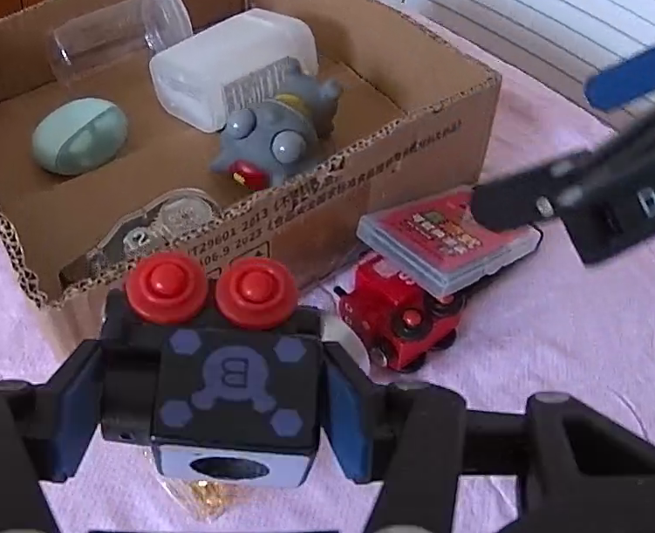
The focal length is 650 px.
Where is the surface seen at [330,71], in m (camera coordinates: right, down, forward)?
(0.004, -0.129, 0.420)

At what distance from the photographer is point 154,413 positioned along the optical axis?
12.8 cm

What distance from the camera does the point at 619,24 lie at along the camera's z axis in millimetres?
567

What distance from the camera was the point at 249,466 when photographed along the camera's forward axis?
0.133 m

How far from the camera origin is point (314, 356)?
139 mm

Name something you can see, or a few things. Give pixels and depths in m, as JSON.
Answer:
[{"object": "cardboard box", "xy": [439, 156], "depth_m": 0.322}]

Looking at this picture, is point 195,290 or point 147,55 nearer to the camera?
point 195,290

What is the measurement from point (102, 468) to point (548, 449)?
0.708 feet

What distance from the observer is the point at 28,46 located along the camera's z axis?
38.2 cm

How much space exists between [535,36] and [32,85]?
0.518 m

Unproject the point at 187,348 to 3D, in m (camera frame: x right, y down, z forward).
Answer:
(-0.029, 0.018, 0.135)

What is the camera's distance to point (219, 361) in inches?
5.32

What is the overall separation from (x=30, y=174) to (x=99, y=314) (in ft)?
0.531

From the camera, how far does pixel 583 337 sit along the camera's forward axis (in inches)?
12.49

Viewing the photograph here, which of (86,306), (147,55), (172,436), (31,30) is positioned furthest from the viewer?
(147,55)

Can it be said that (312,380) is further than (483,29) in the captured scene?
No

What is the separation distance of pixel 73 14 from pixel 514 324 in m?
0.337

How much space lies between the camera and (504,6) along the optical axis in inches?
26.14
